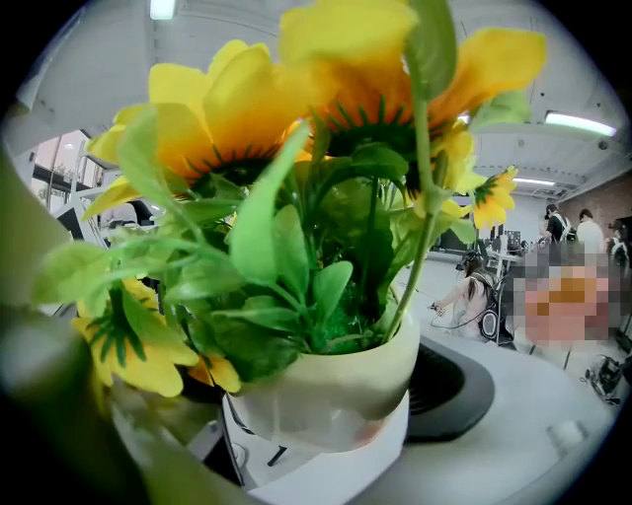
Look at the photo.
At what distance from the camera does point 428,284 appear?
8.1 feet.
At what distance from the camera does point 440,317 appear?
4.6 feet.
what is distance between point 428,284 and point 440,317
4.2 feet.
